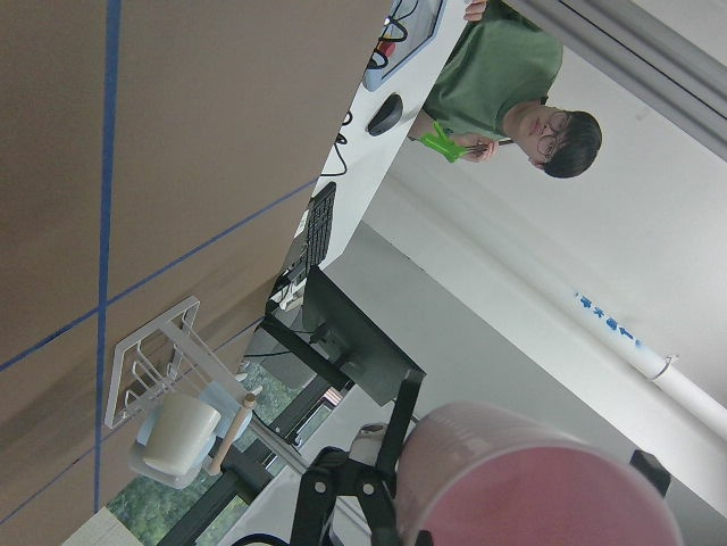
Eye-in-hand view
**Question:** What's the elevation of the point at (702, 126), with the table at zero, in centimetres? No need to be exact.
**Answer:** 36 cm

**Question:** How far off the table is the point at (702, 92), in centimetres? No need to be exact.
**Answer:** 34 cm

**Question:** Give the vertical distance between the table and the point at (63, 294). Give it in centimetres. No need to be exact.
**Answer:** 0 cm

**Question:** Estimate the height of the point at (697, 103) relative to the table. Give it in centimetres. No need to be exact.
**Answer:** 34 cm

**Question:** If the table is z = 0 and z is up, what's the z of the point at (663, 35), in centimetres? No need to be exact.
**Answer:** 27 cm

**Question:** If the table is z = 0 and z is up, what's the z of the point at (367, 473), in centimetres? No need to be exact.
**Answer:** 31 cm

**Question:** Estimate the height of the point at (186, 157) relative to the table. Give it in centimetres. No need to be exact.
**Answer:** 0 cm

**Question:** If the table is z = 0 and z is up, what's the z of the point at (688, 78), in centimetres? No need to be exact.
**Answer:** 32 cm

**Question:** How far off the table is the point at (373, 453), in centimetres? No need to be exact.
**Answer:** 30 cm

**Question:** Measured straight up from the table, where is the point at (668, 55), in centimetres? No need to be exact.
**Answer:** 29 cm

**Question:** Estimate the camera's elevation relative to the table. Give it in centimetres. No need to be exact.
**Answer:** 28 cm

